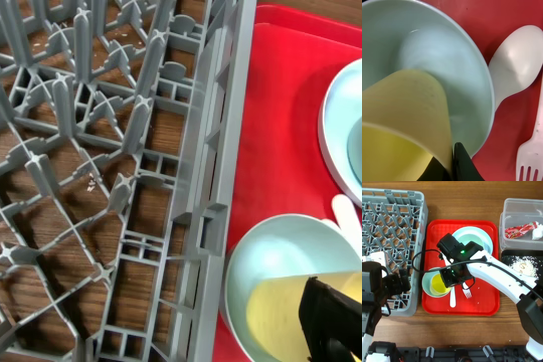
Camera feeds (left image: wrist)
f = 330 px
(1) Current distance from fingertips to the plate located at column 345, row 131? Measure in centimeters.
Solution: 32.1 centimeters
